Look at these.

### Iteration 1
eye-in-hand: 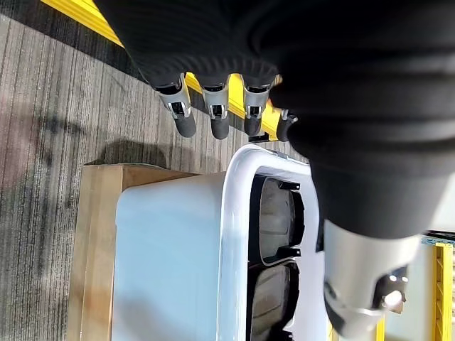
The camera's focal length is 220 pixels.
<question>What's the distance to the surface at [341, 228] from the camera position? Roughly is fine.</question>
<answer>The camera is 7 cm from the surface at [341, 228].</answer>

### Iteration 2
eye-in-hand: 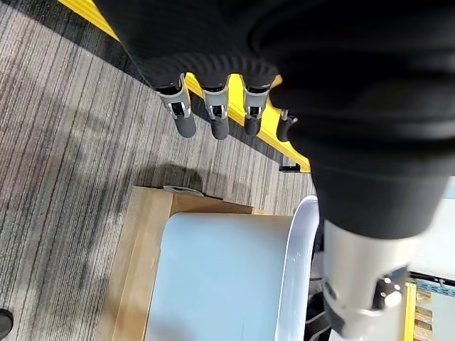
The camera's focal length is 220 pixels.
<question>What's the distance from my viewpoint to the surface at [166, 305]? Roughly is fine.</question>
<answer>I'd estimate 36 cm.</answer>
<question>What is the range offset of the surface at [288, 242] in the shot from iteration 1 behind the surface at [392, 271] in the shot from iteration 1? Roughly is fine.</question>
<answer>It's 39 cm deeper.</answer>
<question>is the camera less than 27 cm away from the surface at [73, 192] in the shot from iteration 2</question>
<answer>no</answer>
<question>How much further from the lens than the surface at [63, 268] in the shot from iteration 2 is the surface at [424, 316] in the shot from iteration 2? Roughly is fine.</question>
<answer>That's about 96 cm.</answer>
